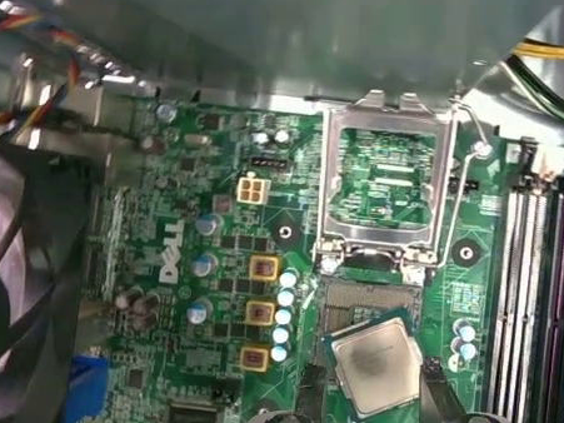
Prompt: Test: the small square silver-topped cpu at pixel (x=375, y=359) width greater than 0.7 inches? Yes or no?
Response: Yes

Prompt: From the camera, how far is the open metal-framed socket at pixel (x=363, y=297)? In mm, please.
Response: Close to 203 millimetres.

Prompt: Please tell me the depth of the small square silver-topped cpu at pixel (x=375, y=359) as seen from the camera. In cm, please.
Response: 20 centimetres from the camera.

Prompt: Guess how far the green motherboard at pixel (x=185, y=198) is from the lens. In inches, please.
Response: Roughly 8 inches.

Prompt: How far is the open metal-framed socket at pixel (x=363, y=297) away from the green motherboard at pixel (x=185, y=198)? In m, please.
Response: 0.08 metres

